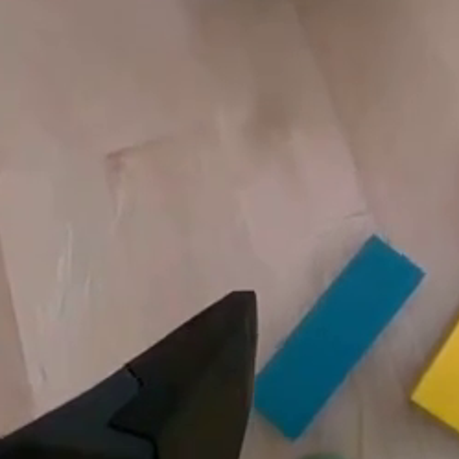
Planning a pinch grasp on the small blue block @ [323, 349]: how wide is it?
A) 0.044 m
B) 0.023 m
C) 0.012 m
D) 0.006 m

B

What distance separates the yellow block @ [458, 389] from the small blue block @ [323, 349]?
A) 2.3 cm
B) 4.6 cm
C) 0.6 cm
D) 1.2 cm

B

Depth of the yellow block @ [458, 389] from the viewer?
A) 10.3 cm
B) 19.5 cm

B

